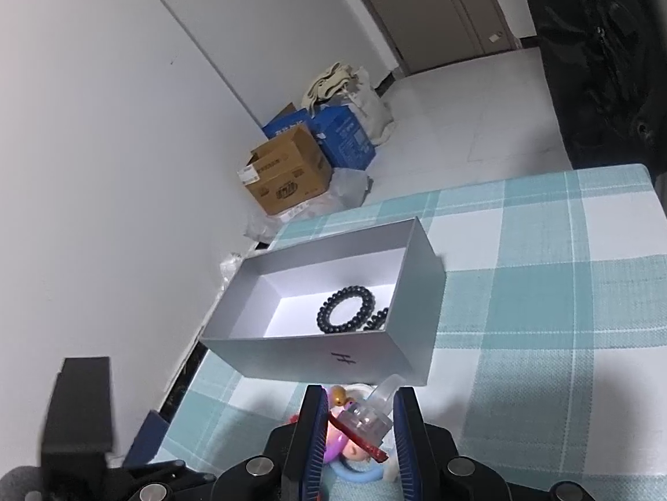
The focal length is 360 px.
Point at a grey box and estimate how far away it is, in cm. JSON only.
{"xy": [260, 327], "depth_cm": 34.6}
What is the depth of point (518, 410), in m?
0.184
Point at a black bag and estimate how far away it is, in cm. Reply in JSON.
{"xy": [605, 62], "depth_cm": 25.2}
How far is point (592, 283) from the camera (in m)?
0.206
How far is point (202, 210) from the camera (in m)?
1.143
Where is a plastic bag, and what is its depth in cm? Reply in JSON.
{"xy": [347, 191], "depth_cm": 123.0}
